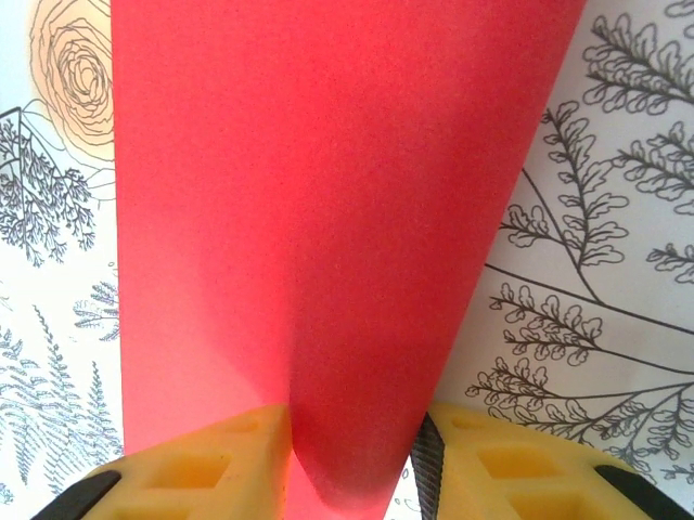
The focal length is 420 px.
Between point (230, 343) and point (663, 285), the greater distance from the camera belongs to point (230, 343).
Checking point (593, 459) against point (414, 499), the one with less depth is point (593, 459).
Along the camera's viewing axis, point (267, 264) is 89 mm out.
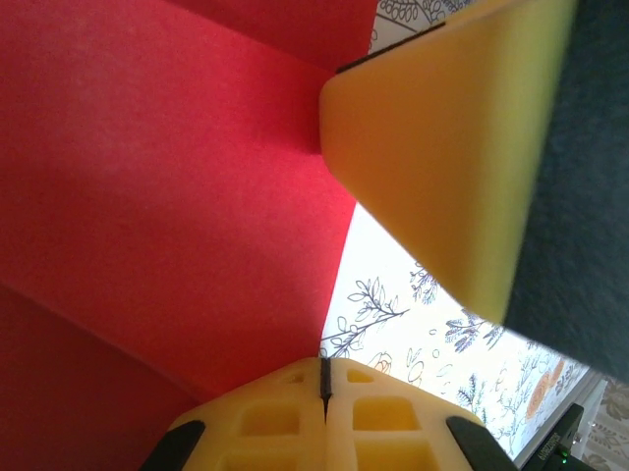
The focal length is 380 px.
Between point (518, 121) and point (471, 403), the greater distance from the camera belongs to point (471, 403).
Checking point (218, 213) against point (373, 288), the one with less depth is point (218, 213).
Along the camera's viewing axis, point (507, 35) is 31 mm out.
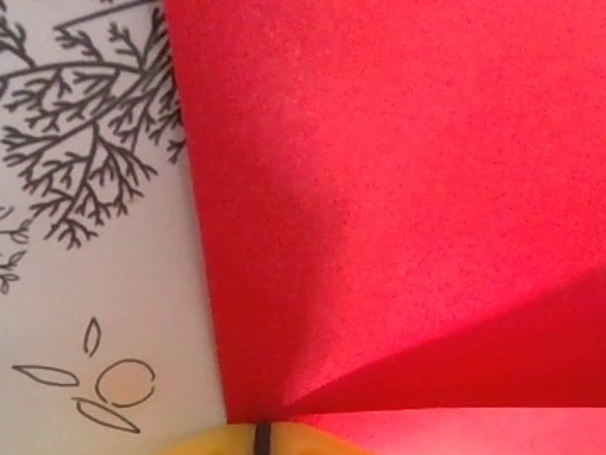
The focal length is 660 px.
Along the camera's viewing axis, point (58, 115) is 62 mm out.
